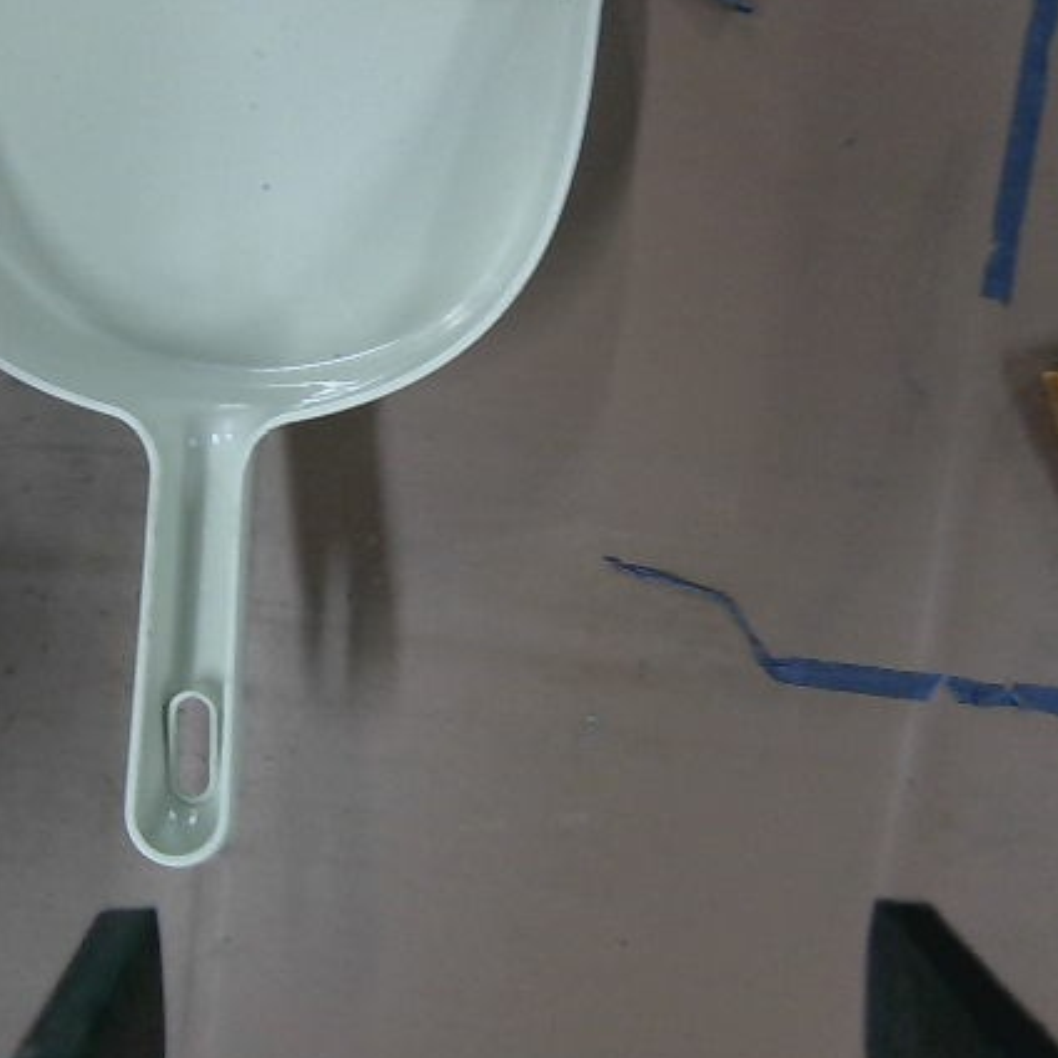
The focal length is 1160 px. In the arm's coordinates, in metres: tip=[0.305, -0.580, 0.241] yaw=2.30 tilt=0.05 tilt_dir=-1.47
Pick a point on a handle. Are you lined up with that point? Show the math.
Handle: at (188, 640)
Going straight down, the gripper lands at: (489, 618)
Error right in the image ≈ -0.090 m
Error up in the image ≈ 0.008 m
Image right, in the arm's axes = (cos(yaw), sin(yaw)) = (cos(2.30), sin(2.30)) = (-0.666, 0.746)
Image up, in the arm's axes = (-sin(yaw), cos(yaw)) = (-0.746, -0.666)
Move = error right * image right + error up * image up = -0.090 * (-0.666, 0.746) + 0.008 * (-0.746, -0.666) = (0.054, -0.072) m
New position = tip + move = (0.305, -0.580) + (0.054, -0.072) = (0.359, -0.652) m
Distance to move = sqrt(0.054^2 + (-0.072)^2) = 0.090 m
Lined up (within 0.02 m)? 0.090 >= 0.02, so no
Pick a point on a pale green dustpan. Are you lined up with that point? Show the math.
Pale green dustpan: at (215, 170)
Going straight down, the gripper lands at: (489, 618)
Error right in the image ≈ -0.091 m
Error up in the image ≈ 0.156 m
Image right, in the arm's axes = (cos(yaw), sin(yaw)) = (cos(2.30), sin(2.30)) = (-0.666, 0.746)
Image up, in the arm's axes = (-sin(yaw), cos(yaw)) = (-0.746, -0.666)
Move = error right * image right + error up * image up = -0.091 * (-0.666, 0.746) + 0.156 * (-0.746, -0.666) = (-0.056, -0.172) m
New position = tip + move = (0.305, -0.580) + (-0.056, -0.172) = (0.249, -0.752) m
Distance to move = sqrt((-0.056)^2 + (-0.172)^2) = 0.181 m
Lined up (within 0.02 m)? 0.181 >= 0.02, so no
